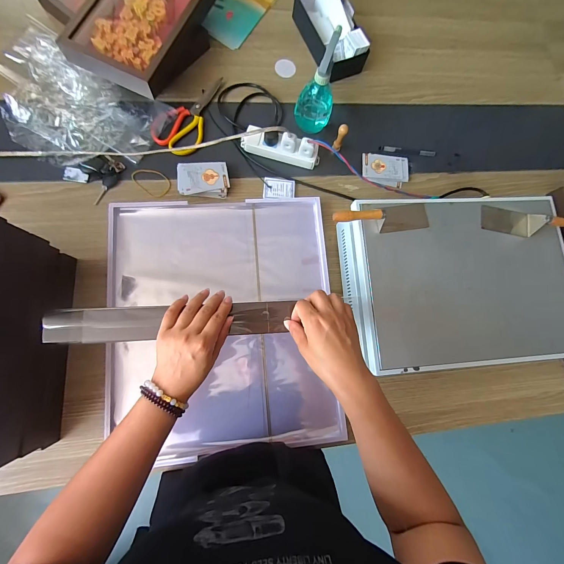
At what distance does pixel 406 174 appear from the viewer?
67.8 cm

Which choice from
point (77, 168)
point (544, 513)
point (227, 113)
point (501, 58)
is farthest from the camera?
point (544, 513)

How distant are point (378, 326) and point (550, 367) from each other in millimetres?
474

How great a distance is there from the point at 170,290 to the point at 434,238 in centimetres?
53.7

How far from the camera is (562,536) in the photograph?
4.554 ft

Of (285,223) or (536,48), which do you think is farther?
(536,48)

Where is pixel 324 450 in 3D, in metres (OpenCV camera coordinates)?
(0.087, 0.343, 0.563)

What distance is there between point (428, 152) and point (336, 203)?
0.282m

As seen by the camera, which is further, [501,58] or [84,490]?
[501,58]

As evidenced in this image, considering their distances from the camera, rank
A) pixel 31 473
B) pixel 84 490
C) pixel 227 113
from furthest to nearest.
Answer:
pixel 227 113
pixel 31 473
pixel 84 490

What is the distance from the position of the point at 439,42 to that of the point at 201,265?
87.8 centimetres

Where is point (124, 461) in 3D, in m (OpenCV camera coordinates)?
(-0.173, 0.198, 0.305)

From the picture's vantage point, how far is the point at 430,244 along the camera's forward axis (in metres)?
0.520

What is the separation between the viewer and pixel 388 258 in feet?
1.670

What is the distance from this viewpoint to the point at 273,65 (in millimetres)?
696

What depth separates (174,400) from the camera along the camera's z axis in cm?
33.8

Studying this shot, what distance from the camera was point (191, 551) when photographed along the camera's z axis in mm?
221

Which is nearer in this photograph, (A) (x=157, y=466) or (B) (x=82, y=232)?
(A) (x=157, y=466)

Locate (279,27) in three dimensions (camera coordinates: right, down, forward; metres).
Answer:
(-0.005, -0.653, 0.708)

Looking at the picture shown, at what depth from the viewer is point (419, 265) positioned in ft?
1.680

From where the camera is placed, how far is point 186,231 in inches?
24.10

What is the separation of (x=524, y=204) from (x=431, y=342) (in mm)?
367

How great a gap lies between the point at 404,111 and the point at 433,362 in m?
0.617
